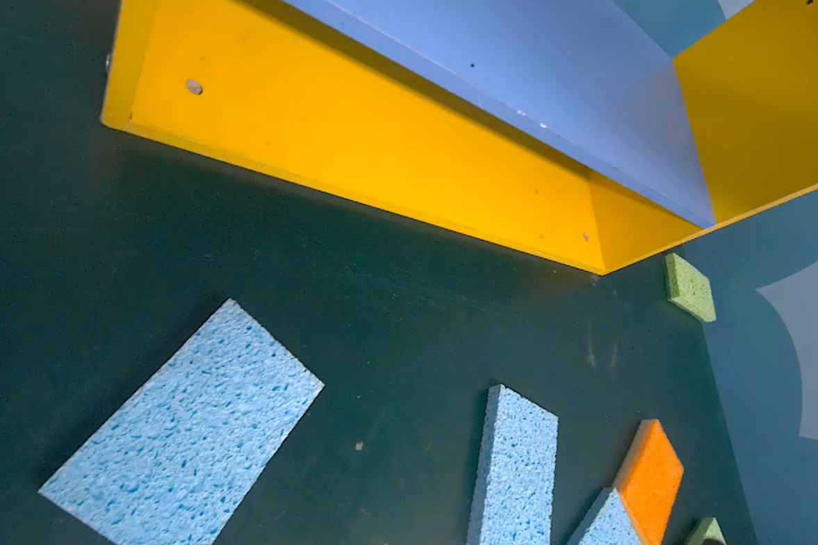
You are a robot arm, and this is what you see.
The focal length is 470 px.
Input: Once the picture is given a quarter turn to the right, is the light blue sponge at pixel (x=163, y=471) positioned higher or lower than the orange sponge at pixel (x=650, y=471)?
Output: Higher
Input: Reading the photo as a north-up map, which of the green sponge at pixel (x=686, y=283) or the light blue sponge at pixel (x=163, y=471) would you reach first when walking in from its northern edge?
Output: The green sponge
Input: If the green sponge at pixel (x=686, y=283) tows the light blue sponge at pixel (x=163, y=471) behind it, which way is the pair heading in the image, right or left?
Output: Right
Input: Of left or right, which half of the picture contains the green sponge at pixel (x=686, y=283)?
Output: Right
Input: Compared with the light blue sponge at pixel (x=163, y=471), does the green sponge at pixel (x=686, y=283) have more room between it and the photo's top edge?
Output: No
